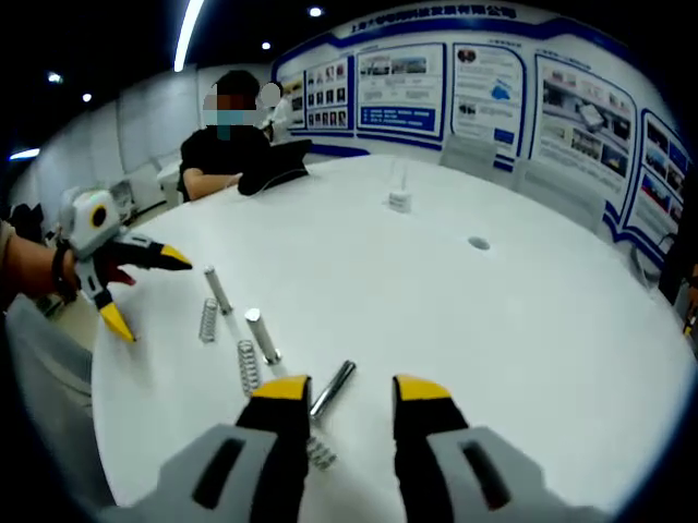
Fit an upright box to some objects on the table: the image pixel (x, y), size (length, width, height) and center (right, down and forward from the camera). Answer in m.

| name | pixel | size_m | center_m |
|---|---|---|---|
| silver metal pin | [253, 317] | [0.012, 0.010, 0.057] | [-0.066, 0.062, 0.163] |

